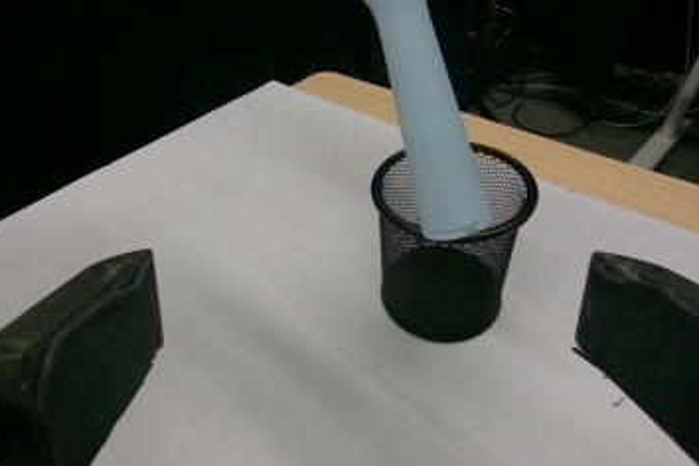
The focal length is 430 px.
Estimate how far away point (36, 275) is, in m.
0.363
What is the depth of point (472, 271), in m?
0.236
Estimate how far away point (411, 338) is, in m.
0.285
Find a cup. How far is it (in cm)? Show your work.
Position in the image: (441, 275)
Endpoints: (381, 250), (515, 237)
Size in the image = √((515 − 381)² + (250 − 237)²) = 135 px
Real size ≈ 7.5 cm
Distance from the camera = focal length × real size / size in the image = 430 × 7.5 / 135 = 23.9 cm
